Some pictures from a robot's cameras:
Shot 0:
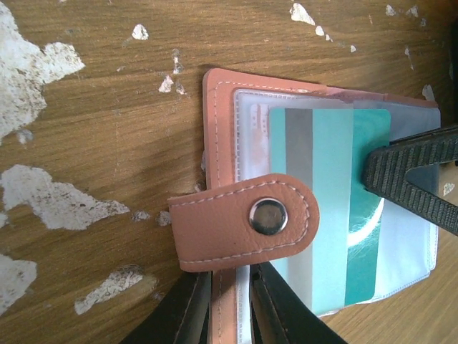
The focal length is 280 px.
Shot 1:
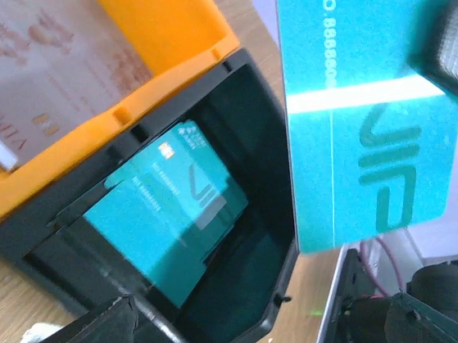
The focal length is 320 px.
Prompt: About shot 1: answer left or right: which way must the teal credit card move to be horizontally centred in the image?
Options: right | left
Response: left

